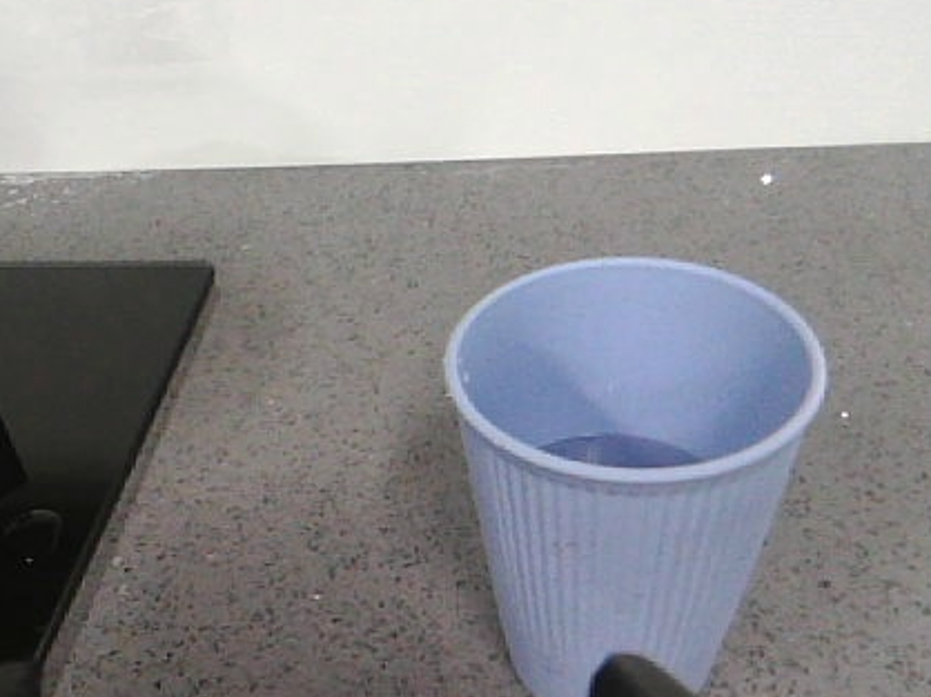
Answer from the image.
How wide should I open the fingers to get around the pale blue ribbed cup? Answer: approximately 2.8 inches
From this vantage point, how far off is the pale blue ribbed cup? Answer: approximately 11.1 inches
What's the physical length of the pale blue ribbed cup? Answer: approximately 4.4 inches
